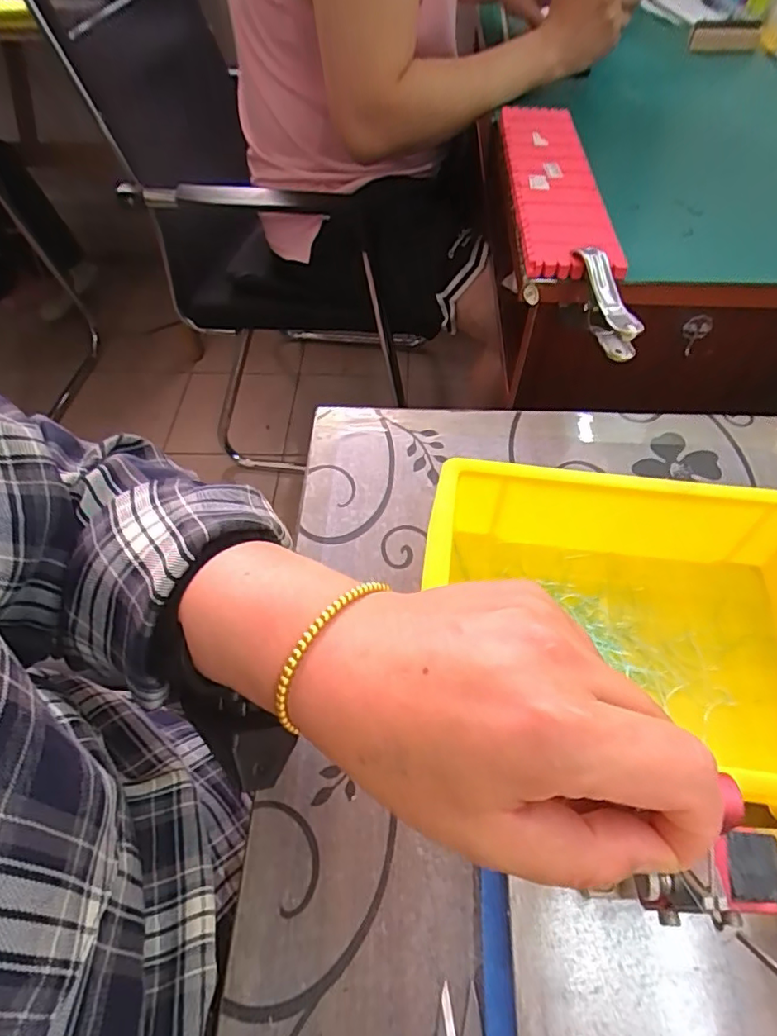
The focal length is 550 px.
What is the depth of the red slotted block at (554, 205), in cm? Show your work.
Edges: (544, 107), (575, 280)
True span ≈ 17.5 cm
Span in pixels = sqrt((575 - 544)^2 + (280 - 107)^2) = 176 px
Depth = focal length * true span / span in pixels = 550 * 17.5 / 176 = 54.7 cm
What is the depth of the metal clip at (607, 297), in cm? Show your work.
Edges: (575, 250), (633, 359)
True span ≈ 9.7 cm
Span in pixels = sqrt((633 - 575)^2 + (359 - 250)^2) = 123 px
Depth = focal length * true span / span in pixels = 550 * 9.7 / 123 = 43.4 cm
